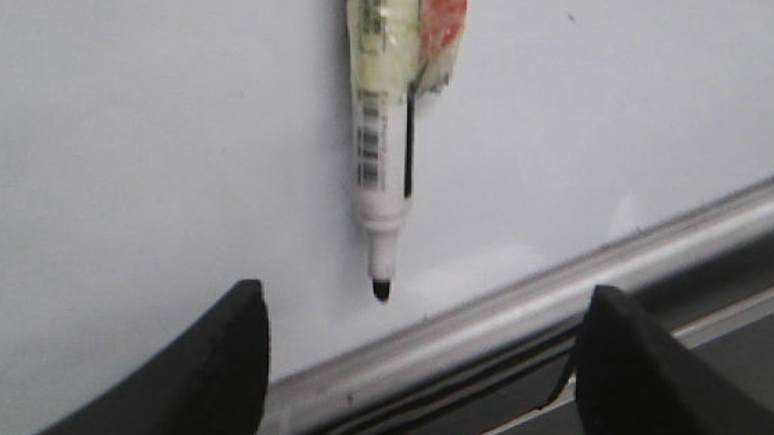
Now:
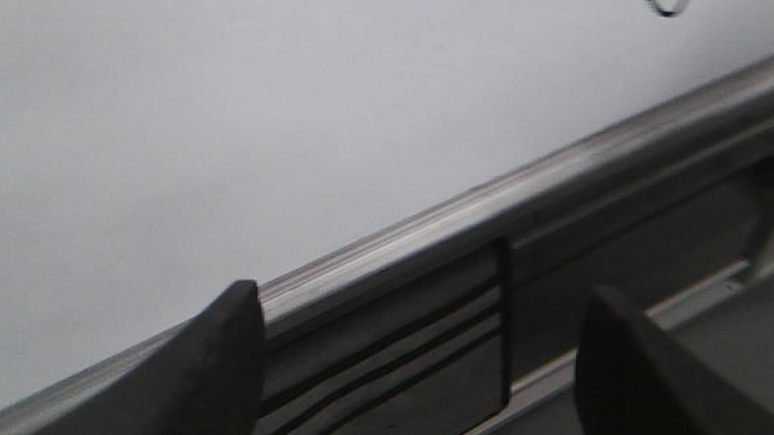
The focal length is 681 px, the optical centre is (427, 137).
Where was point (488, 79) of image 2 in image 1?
[655, 82]
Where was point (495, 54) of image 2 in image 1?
[674, 41]
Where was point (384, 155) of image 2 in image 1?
[469, 199]
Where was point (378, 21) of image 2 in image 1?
out of view
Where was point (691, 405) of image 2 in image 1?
on the gripper
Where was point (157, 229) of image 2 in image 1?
[82, 311]
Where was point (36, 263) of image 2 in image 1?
out of view
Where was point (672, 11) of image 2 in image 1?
out of view
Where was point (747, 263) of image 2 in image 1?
out of view
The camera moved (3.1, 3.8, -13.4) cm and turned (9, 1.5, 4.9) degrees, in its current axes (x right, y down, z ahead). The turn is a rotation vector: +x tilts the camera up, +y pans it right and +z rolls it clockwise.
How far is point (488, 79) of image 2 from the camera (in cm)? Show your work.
Same point in image 1: (655, 82)
Lens distortion: small
Without the rotation = (655, 82) rotated by (-9, -1.5, -4.9) degrees = (634, 171)
Shift in x = 634 - 488 = 146 px
Pixels from centre = 634 - 427 = 207 px
Depth = (focal length * move right - pixels from centre * move ahead) / shift = (681 * 3.1 - 207 * (-13.4)) / 146 = (2111.1 - (-2773.8)) / 146 = 4884.9 / 146 = 33.5 cm
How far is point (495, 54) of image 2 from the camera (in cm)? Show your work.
Same point in image 1: (674, 41)
Lens distortion: small
Without the rotation = (674, 41) rotated by (-9, -1.5, -4.9) degrees = (647, 129)
Shift in x = 647 - 495 = 152 px
Pixels from centre = 647 - 427 = 220 px
Depth = (focal length * move right - pixels from centre * move ahead) / shift = (681 * 3.1 - 220 * (-13.4)) / 152 = (2111.1 - (-2948)) / 152 = 5059.1 / 152 = 33.3 cm
